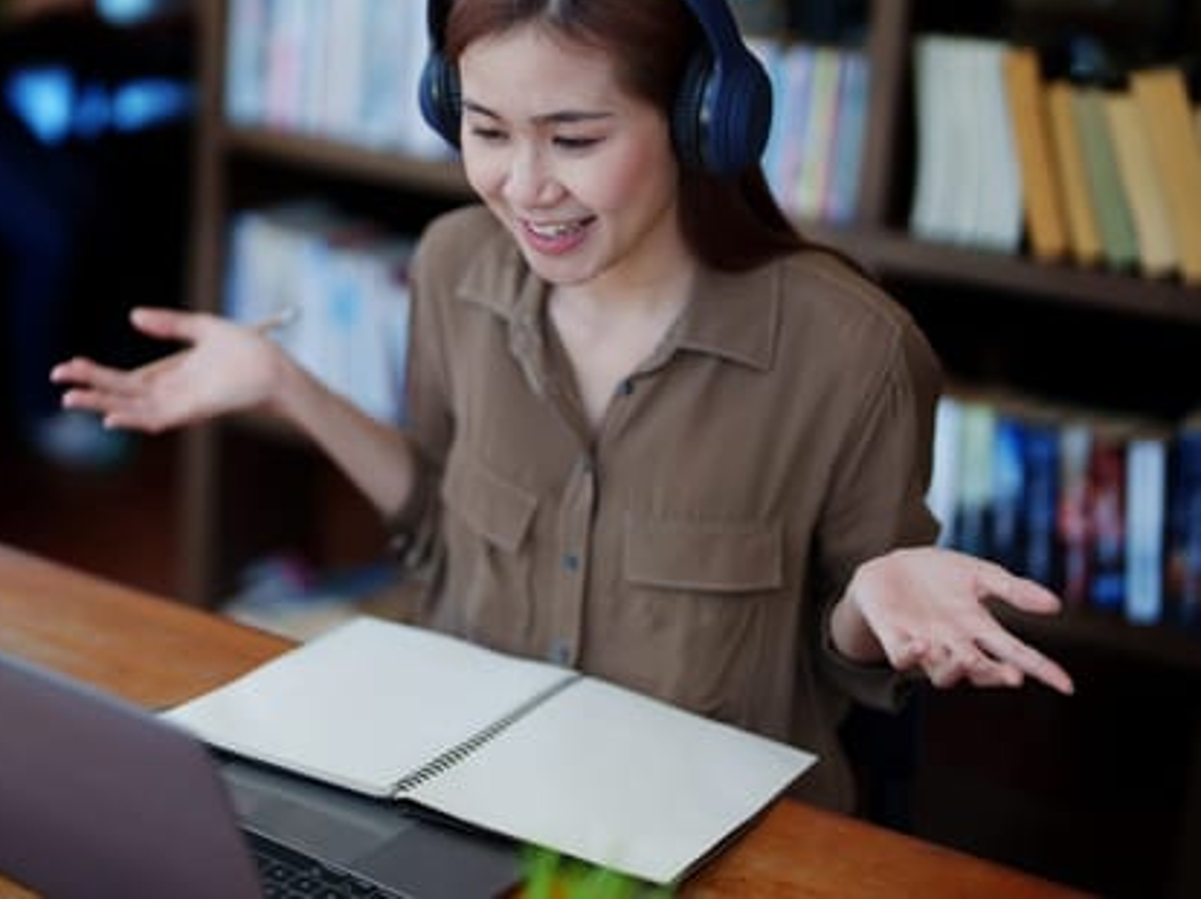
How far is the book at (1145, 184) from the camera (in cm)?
236.5
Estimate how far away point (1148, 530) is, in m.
2.46
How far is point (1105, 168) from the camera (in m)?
2.40
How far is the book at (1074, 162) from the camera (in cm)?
240.8
